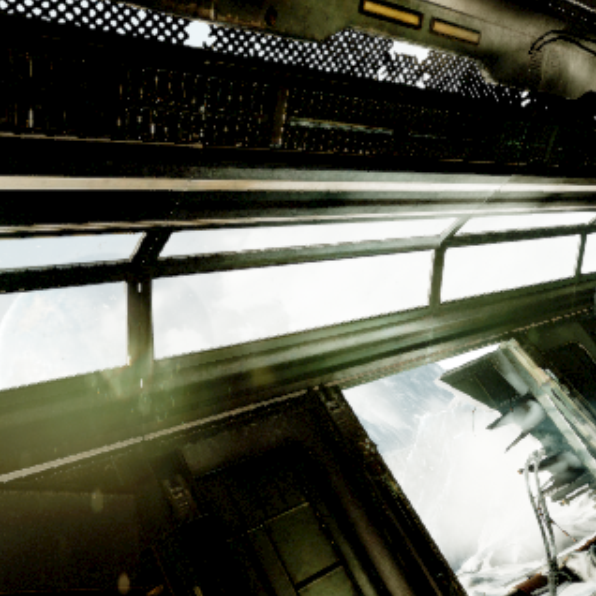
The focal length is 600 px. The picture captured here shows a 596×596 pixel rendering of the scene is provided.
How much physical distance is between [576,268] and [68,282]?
25.1ft

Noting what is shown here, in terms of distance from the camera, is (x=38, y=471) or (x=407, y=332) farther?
(x=407, y=332)

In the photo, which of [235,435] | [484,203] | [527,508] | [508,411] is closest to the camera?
[235,435]

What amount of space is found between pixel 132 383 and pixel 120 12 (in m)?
2.24

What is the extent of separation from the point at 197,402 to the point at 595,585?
16.1ft

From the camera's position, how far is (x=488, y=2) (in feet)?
15.5

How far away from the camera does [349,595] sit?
4358mm

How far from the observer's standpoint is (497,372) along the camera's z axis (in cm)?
841

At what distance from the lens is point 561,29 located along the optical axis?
557 centimetres

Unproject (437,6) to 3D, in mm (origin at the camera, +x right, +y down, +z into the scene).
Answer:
(882, -1926, 4414)

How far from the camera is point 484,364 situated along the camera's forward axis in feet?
27.6

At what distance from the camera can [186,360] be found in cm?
426

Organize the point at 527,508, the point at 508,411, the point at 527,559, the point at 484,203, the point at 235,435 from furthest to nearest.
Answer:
the point at 527,508, the point at 527,559, the point at 508,411, the point at 484,203, the point at 235,435

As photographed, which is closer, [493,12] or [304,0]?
[304,0]

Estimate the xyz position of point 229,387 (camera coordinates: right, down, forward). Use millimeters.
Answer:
(-558, 715, 4612)

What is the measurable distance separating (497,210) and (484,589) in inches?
234

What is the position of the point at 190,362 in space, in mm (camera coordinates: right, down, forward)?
(-808, 490, 4287)

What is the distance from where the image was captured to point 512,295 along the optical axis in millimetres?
7859

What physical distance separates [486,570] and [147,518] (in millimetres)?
10009

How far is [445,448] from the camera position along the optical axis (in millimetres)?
24102

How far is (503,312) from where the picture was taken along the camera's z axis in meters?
7.76

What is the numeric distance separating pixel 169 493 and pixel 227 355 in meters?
1.13

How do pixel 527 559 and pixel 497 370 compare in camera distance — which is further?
pixel 527 559
